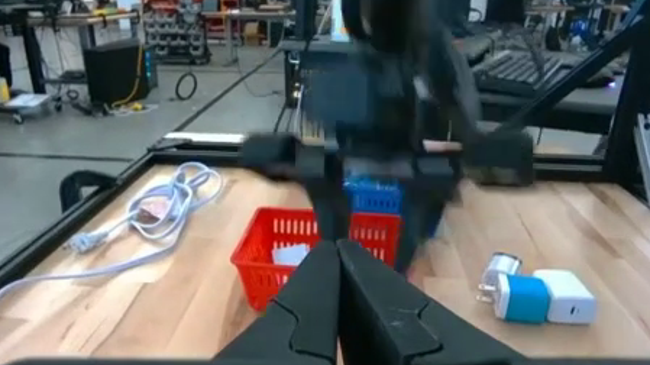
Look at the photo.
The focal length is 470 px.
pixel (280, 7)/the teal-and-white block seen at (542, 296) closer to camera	the teal-and-white block seen at (542, 296)
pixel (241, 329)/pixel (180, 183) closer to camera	pixel (241, 329)
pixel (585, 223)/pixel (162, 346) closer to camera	pixel (162, 346)
